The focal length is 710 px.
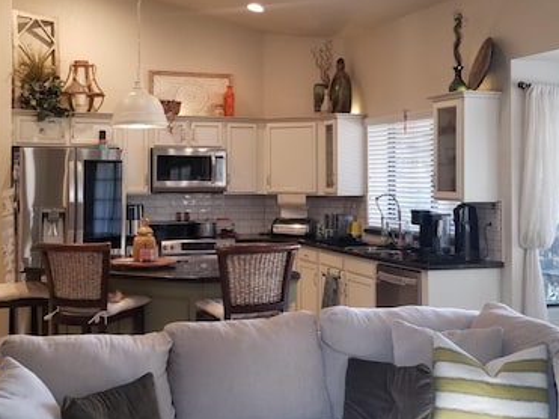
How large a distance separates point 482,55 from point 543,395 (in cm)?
304

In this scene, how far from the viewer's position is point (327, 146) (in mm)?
7103

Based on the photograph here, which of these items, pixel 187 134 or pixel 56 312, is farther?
pixel 187 134

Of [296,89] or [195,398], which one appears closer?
[195,398]

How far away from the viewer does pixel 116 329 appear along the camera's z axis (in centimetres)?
472

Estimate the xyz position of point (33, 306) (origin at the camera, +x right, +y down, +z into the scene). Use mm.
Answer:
(-1736, 684, 4981)

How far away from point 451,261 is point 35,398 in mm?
3426

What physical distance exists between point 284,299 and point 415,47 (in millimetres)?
3017

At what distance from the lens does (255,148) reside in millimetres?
7430

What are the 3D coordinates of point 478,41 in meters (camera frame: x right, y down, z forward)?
(1.51, -1.28, 5.39)

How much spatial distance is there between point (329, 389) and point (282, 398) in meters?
0.23

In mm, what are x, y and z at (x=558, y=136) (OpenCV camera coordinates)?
(1973, -523, 5083)

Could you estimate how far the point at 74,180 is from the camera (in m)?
6.36

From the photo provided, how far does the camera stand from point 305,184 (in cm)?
727

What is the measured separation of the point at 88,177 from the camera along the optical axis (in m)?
6.46

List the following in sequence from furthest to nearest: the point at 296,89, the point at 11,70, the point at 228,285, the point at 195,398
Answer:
the point at 296,89, the point at 11,70, the point at 228,285, the point at 195,398

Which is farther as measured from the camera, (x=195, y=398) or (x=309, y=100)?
(x=309, y=100)

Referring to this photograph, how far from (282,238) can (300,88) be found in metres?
1.66

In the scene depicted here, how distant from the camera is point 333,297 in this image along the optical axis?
6.35 m

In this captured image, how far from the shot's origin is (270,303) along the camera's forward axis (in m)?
4.18

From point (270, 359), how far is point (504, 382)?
0.96 metres

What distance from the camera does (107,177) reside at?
21.6 feet

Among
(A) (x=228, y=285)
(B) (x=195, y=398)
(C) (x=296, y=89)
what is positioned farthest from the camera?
(C) (x=296, y=89)
